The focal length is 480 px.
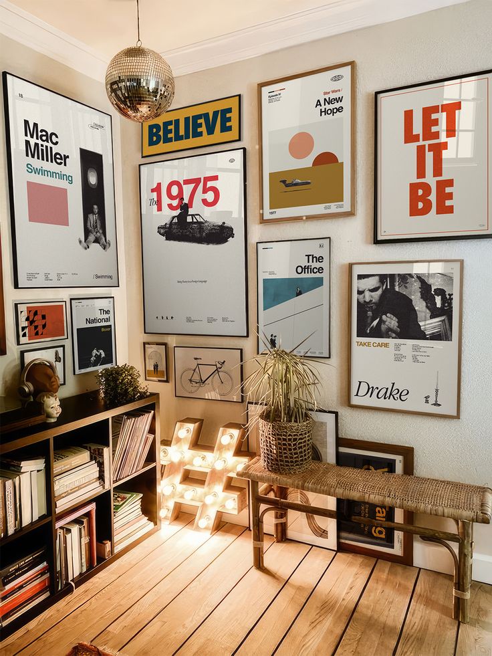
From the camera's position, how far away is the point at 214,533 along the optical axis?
2.68m

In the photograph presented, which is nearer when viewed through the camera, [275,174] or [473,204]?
[473,204]

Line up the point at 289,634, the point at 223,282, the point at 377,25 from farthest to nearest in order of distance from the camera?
the point at 223,282, the point at 377,25, the point at 289,634

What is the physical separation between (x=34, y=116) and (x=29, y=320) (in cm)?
101

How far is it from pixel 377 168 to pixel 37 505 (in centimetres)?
214

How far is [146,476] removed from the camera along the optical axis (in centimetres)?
277

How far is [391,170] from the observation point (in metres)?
2.25

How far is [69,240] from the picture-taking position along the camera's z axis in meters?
2.62

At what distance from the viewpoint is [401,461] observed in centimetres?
231

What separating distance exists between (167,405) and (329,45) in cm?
215

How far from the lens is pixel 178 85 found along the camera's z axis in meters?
2.79

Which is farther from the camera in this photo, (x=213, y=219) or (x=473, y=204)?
(x=213, y=219)

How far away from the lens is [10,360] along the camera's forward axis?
7.62ft

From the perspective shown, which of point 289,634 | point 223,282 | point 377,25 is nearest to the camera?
point 289,634

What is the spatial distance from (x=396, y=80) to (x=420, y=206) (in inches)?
23.5

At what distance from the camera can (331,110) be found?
2.36 metres

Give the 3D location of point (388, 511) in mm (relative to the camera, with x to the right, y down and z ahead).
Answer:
(698, 895, 2369)

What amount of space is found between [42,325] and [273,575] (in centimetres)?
167

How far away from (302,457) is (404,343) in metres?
0.71

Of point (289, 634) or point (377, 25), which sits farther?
point (377, 25)

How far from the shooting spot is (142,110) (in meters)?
1.90

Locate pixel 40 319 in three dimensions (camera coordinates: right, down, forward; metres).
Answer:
(-1.04, -0.04, 2.46)

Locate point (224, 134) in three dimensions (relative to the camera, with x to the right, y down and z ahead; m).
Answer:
(-0.12, -1.06, 2.65)
